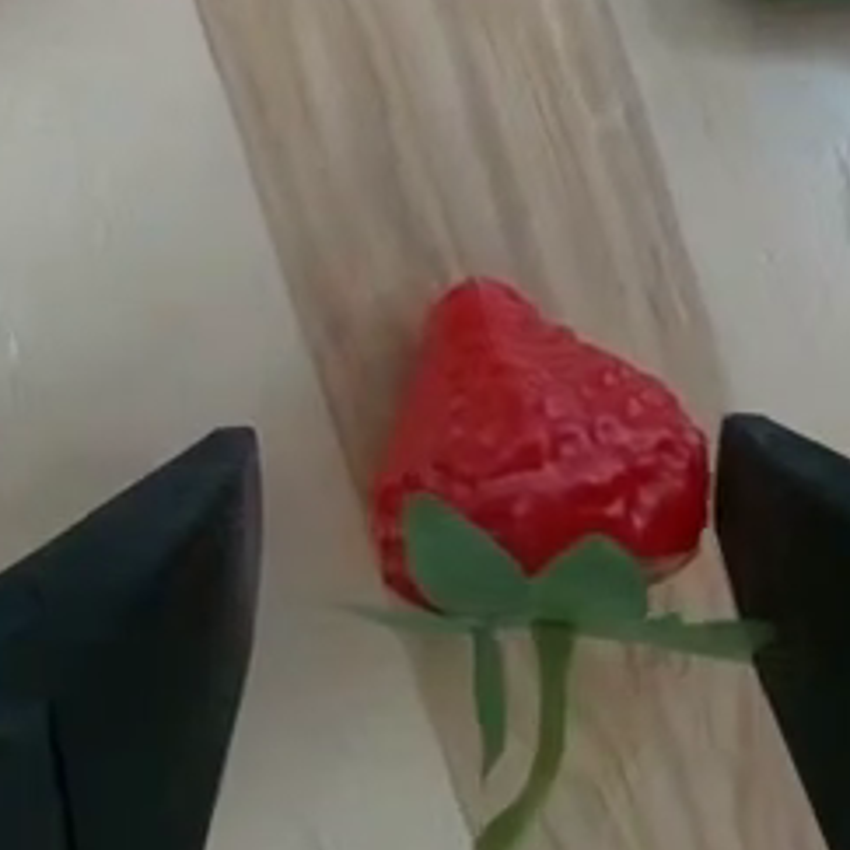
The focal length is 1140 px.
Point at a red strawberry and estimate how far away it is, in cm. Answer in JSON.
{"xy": [550, 438], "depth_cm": 9.6}
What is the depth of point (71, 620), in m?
0.067
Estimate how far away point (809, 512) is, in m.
0.086
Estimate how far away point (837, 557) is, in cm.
8.2
